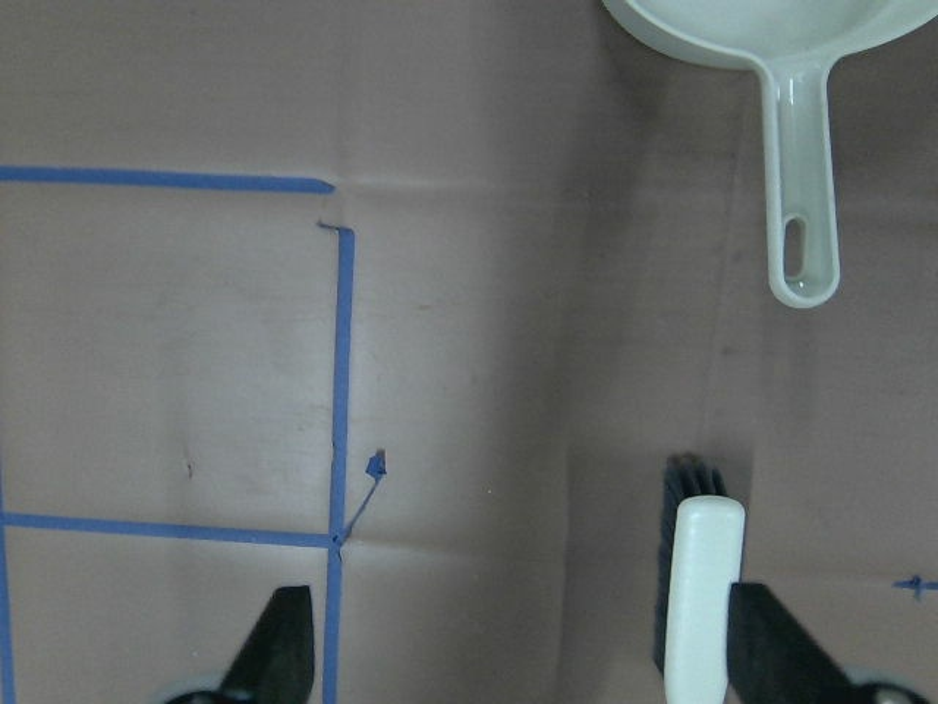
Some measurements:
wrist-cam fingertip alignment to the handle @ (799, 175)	5.9 inches right / 5.0 inches up.
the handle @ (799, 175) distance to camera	13.4 inches.
